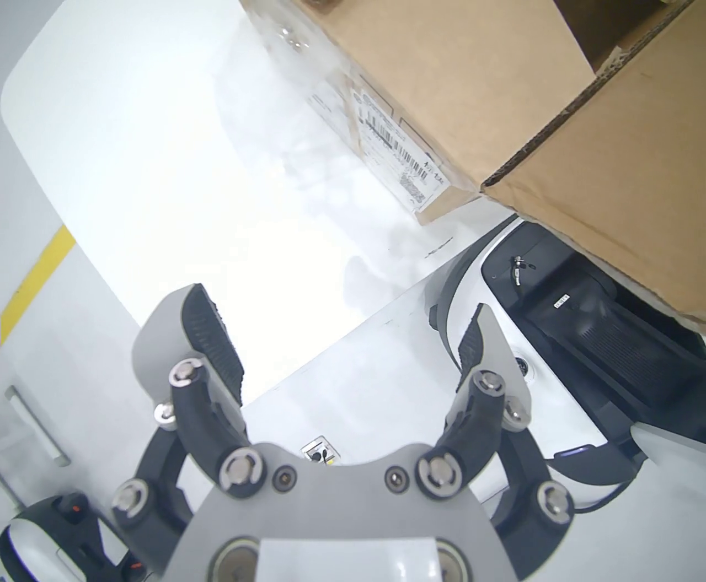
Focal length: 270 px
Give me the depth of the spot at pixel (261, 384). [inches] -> The spot at pixel (261, 384) sits about 13.3 inches away.
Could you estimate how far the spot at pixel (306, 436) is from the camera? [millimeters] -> It's about 1024 millimeters away.
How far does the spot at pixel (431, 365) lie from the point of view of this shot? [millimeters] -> Roughly 937 millimeters from the viewpoint.
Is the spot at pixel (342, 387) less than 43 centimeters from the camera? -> no
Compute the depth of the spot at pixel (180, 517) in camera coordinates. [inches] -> I'd estimate 2.6 inches.
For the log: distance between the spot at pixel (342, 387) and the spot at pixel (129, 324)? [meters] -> Roughly 0.908 meters.
